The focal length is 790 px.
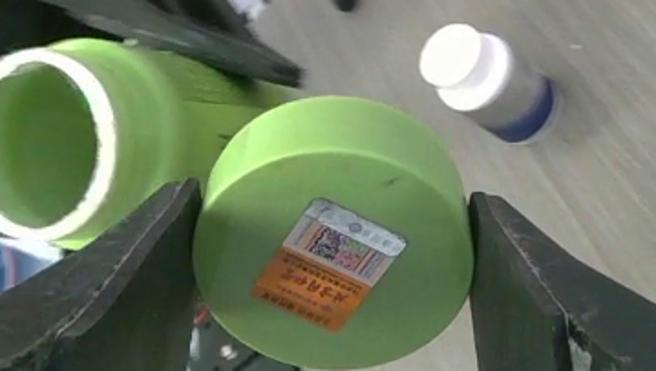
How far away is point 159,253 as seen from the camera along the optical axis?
116 millimetres

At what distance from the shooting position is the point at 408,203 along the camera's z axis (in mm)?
128

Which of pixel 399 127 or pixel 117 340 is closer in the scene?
pixel 117 340

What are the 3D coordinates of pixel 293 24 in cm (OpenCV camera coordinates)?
(-3.2, -15.0, 72.6)

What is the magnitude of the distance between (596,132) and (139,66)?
35.4 centimetres

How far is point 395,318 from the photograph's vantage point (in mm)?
142

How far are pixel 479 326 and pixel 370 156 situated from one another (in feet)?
0.122

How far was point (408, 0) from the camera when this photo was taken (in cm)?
62.5

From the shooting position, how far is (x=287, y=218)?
0.429ft

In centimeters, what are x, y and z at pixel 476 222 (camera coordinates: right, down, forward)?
(2.5, 0.6, 13.6)

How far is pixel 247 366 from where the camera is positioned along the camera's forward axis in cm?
60.7

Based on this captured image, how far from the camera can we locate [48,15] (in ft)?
0.814

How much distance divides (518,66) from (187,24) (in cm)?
28.8

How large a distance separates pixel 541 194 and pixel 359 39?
23.6 centimetres

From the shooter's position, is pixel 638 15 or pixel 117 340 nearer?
pixel 117 340

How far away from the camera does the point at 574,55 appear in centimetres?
49.8

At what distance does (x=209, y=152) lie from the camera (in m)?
0.192

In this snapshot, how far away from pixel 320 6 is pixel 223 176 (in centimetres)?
59.4

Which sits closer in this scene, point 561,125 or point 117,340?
point 117,340

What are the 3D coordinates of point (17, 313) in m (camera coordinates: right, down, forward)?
(-0.033, 0.014, 0.087)

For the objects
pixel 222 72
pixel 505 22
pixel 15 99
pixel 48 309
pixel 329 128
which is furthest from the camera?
pixel 505 22

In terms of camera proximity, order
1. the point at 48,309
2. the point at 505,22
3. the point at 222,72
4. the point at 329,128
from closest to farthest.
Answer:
the point at 48,309 → the point at 329,128 → the point at 222,72 → the point at 505,22

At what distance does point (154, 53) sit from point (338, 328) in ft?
0.300
